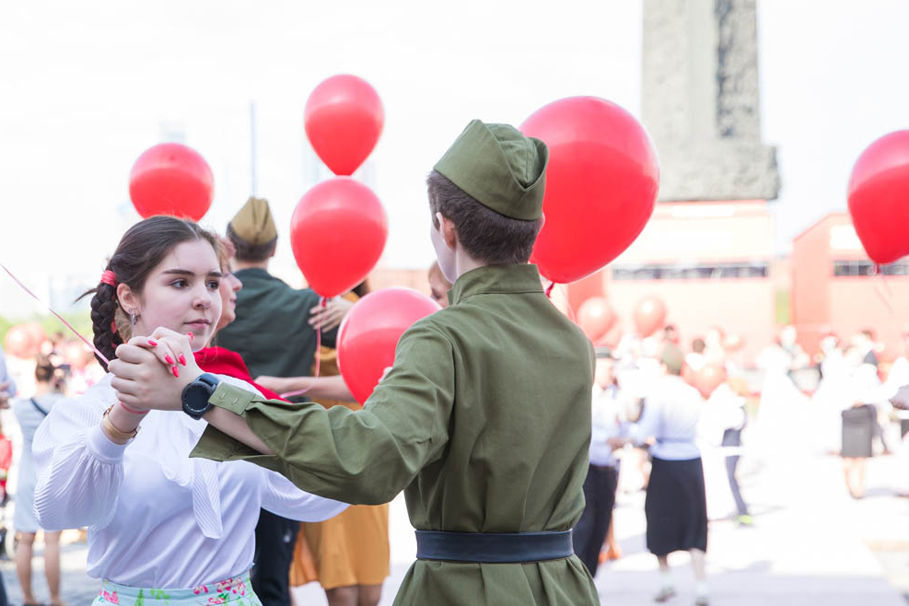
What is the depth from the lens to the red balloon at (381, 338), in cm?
302.3
